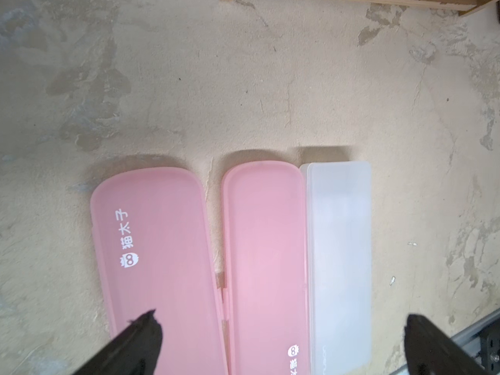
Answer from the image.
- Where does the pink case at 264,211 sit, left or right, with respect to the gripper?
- Going by the photo, left.
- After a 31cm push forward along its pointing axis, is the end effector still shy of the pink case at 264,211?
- No
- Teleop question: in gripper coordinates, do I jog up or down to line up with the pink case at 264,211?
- It's down.
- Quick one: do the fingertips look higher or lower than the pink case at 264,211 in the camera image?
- In the camera image, the fingertips appear lower than the pink case at 264,211.
